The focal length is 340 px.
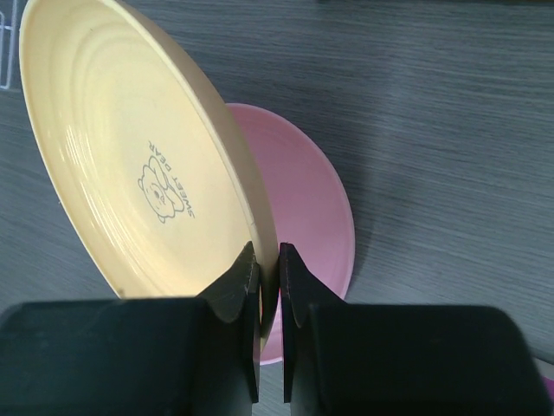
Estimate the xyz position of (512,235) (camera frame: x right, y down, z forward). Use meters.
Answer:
(0.151, 0.018, 0.216)

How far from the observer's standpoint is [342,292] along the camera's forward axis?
0.234m

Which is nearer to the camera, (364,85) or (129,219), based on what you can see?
(129,219)

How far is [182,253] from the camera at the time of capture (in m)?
0.198

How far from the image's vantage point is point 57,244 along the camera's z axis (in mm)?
385

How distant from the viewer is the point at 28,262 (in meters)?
0.407

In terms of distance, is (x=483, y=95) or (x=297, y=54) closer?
(x=483, y=95)

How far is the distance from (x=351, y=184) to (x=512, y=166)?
0.103 metres

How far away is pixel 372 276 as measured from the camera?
0.251 metres

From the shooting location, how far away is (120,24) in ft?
0.443

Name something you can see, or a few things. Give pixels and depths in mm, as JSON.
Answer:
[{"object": "bench", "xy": [450, 131], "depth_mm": 226}, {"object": "yellow plate", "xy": [112, 131], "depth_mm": 191}, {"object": "pink plate", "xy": [316, 216], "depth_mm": 249}]

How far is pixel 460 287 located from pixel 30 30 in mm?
285

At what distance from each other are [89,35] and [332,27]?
0.170 m

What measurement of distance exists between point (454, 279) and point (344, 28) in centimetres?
19.5

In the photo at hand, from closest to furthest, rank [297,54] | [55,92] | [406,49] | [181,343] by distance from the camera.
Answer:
[181,343] → [55,92] → [406,49] → [297,54]

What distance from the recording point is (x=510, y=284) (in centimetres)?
21.8

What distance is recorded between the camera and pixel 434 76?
22.7cm

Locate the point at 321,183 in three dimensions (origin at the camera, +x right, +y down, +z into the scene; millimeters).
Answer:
(31, -17, 242)
